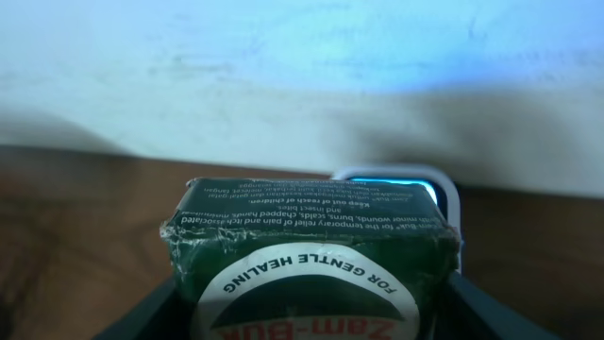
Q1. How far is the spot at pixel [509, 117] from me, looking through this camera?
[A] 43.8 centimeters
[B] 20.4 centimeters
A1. [B] 20.4 centimeters

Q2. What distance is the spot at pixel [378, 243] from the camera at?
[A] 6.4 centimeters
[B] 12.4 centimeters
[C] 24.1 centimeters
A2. [A] 6.4 centimeters

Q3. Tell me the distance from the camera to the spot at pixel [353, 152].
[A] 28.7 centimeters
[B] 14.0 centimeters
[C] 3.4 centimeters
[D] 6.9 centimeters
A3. [A] 28.7 centimeters

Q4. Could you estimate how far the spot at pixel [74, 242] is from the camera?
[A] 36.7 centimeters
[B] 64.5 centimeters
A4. [A] 36.7 centimeters

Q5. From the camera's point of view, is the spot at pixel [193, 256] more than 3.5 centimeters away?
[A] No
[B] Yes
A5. [B] Yes

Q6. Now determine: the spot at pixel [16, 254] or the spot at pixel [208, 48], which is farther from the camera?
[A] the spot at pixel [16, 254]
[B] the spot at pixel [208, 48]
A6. [A] the spot at pixel [16, 254]

